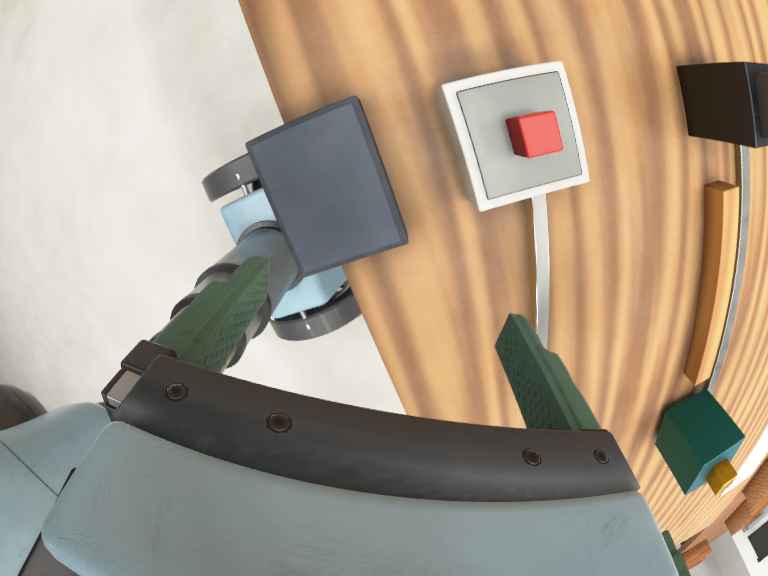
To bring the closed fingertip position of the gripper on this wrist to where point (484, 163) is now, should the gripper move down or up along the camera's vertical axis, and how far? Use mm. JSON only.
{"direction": "up", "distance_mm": 98}

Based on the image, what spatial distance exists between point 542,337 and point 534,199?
0.148 m

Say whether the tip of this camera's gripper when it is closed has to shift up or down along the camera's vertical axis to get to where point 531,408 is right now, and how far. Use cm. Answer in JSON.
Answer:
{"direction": "down", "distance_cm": 3.7}

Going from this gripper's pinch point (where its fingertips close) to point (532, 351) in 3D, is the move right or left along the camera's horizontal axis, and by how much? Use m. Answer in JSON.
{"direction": "right", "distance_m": 0.056}

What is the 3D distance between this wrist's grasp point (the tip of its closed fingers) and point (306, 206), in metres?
0.153

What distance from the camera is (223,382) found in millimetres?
60

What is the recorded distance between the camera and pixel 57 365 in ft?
5.280

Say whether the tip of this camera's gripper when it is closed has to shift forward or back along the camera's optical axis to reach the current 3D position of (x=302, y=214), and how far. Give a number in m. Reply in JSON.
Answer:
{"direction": "forward", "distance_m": 0.119}

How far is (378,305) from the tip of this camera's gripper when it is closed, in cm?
18.9

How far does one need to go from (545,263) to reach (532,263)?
0.043 feet

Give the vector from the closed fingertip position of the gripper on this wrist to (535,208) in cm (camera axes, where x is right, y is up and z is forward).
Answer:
(13.1, 7.8, 12.3)

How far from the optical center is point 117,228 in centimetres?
118.3

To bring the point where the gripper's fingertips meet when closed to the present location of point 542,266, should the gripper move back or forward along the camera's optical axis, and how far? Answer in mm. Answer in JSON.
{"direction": "forward", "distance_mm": 146}

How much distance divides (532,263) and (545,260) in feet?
0.045

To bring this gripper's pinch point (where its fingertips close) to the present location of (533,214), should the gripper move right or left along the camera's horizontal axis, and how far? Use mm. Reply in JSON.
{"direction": "right", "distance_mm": 130}

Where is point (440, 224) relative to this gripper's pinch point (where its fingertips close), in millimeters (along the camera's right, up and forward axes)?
(49, 66, 151)

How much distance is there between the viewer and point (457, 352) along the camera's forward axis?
0.365 metres

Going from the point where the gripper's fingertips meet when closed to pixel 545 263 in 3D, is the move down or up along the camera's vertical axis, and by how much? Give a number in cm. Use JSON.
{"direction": "up", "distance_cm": 3.1}

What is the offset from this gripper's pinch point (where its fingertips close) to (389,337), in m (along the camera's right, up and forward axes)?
(0.003, -0.044, 0.205)

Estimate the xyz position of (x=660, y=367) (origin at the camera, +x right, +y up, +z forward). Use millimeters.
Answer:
(406, -117, 377)
